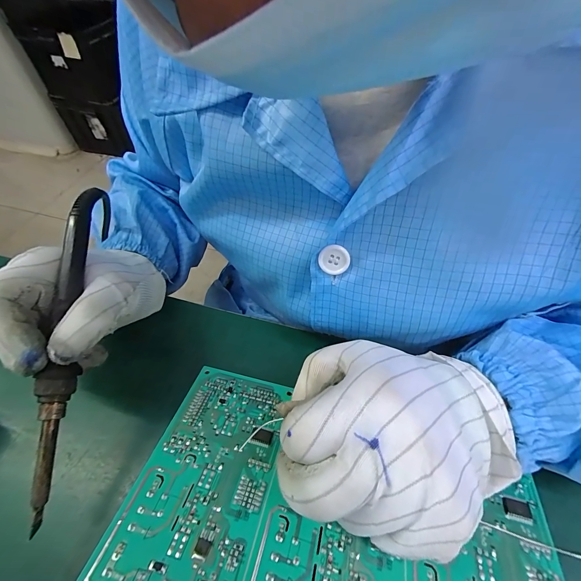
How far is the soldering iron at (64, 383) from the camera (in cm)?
18.7
